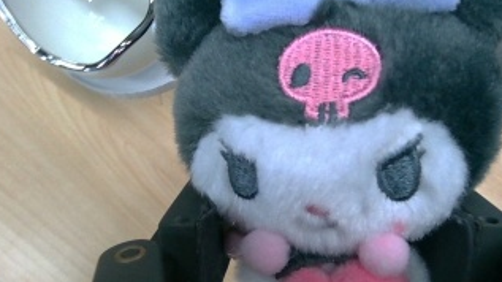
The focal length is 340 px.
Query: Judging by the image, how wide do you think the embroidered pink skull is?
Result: 1.6 centimeters
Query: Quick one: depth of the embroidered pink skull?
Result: 6.3 centimeters
